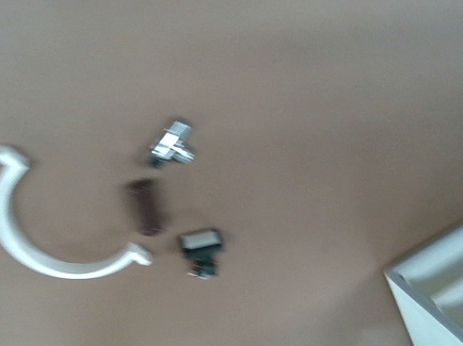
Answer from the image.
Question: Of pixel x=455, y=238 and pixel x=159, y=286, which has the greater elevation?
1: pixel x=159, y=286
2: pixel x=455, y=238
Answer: 2

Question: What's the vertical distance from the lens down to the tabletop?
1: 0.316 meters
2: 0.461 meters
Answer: 2

